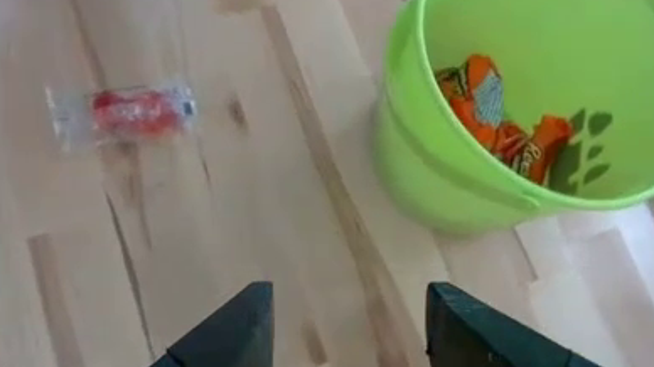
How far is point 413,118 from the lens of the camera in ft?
0.814

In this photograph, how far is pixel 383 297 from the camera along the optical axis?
0.313m

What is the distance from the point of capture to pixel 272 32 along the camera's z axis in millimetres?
357

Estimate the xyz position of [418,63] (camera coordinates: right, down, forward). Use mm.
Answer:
(38, -50, 235)

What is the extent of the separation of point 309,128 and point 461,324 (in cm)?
26.3

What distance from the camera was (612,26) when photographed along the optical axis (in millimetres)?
301

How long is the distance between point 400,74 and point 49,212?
0.193 meters

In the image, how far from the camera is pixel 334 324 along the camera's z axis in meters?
0.301

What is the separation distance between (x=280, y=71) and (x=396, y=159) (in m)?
0.106

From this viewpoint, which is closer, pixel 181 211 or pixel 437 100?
pixel 437 100

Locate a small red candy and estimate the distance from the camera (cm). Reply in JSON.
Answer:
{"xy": [122, 111], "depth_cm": 31.3}

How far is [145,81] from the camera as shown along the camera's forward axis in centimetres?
32.4

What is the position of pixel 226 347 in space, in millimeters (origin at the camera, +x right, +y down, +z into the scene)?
(-14, 23, 75)

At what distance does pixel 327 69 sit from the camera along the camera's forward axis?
0.357 m

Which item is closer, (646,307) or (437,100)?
(437,100)

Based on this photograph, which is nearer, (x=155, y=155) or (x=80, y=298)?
(x=80, y=298)

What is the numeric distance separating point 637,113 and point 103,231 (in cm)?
29.0

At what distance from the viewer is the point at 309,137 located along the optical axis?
33.7 cm

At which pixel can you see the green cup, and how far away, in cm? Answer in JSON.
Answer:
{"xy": [543, 73], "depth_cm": 33.9}
